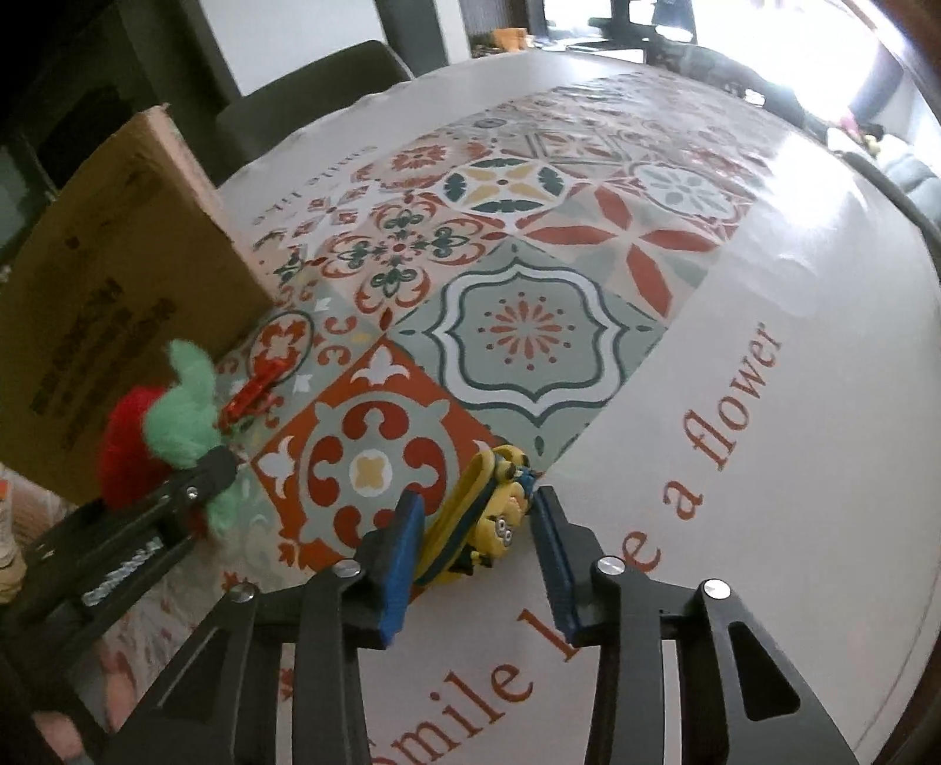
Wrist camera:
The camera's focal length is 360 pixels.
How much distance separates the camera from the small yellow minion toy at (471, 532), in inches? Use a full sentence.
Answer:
The small yellow minion toy at (471, 532) lies at roughly 4 in from the camera.
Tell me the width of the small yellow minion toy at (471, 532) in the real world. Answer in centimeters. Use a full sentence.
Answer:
The width of the small yellow minion toy at (471, 532) is 2 cm.
